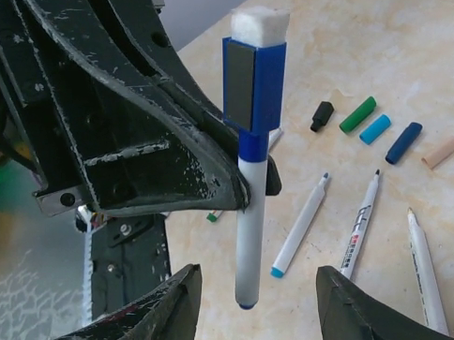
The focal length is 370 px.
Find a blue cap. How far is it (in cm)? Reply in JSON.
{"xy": [412, 131], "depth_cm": 32.5}
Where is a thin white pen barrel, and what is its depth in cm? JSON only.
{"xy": [249, 231], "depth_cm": 12.4}
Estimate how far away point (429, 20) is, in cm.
38.8
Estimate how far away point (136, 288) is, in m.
0.414
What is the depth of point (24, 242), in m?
0.581
